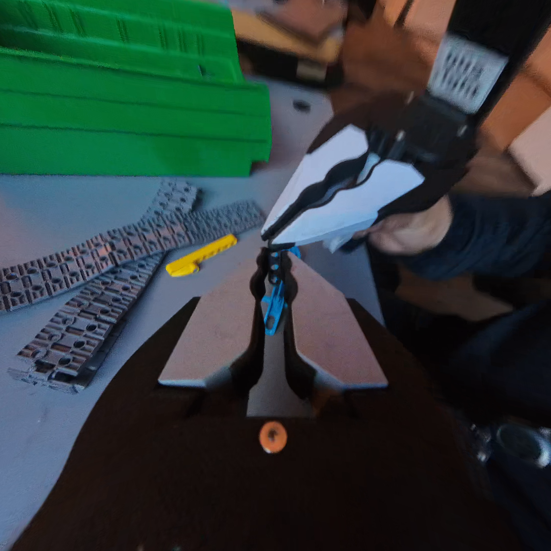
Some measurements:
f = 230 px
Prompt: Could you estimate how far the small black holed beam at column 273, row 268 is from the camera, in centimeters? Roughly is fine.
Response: 15 cm

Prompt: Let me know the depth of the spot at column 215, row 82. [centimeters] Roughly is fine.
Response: 19 cm

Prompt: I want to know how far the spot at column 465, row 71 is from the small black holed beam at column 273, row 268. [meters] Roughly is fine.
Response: 0.17 m

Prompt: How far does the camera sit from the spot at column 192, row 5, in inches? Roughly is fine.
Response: 11 in

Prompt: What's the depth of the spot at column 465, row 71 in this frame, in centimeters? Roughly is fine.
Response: 14 cm

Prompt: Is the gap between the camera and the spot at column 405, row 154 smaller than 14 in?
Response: yes

